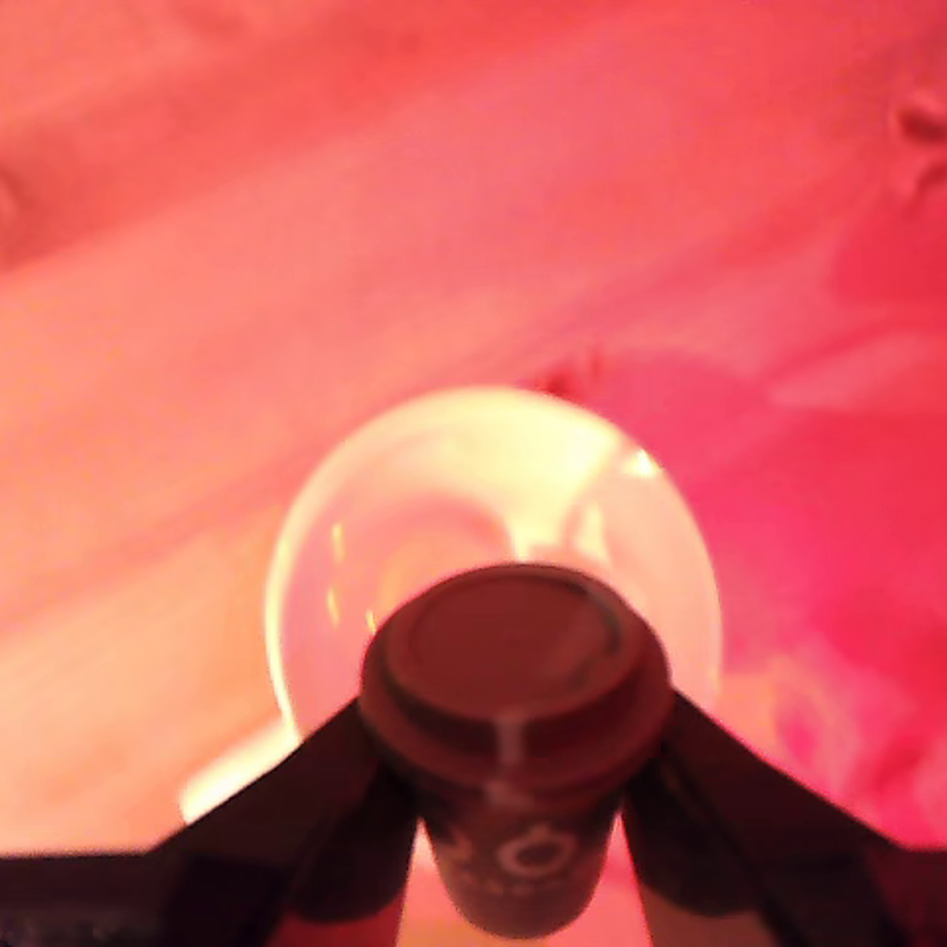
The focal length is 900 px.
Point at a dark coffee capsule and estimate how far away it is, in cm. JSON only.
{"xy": [515, 742], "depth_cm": 8.5}
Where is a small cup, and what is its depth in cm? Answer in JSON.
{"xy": [517, 681], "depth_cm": 8.8}
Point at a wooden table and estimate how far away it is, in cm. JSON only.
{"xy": [137, 395], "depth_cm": 24.9}
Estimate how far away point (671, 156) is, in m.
0.276
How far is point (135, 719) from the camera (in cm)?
22.8
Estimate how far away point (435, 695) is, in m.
0.087
